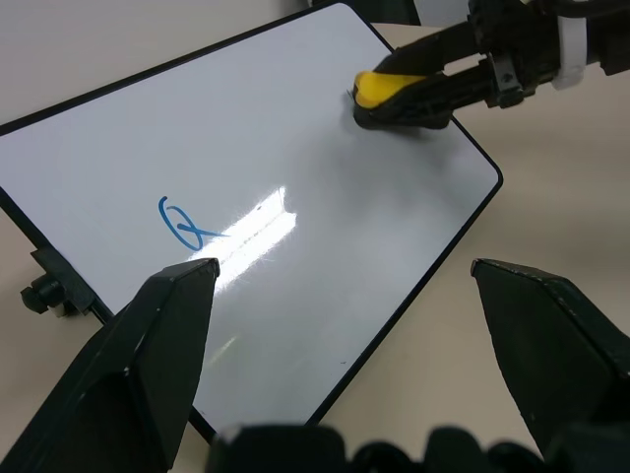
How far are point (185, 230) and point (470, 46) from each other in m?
0.213

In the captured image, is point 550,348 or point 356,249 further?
point 356,249

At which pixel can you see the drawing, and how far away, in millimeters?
(182, 222), 191 millimeters

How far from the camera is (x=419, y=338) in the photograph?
0.223 meters

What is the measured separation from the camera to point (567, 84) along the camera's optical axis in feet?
0.721

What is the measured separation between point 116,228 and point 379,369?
0.150 metres

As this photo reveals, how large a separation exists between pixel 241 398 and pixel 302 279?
6.6 centimetres

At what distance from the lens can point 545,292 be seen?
0.244ft

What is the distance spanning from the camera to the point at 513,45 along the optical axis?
0.208 metres

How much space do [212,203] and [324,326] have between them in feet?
0.284

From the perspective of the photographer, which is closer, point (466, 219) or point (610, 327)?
point (610, 327)

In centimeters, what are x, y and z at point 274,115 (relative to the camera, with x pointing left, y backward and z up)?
(2.5, -23.8, 7.5)

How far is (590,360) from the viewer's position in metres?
0.063

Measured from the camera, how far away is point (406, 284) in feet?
0.762

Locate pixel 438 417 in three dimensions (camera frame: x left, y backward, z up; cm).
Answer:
(-6.3, -19.6, -9.1)

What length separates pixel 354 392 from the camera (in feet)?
0.659

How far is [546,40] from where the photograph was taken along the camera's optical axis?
0.206 meters

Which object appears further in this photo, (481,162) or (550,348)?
(481,162)
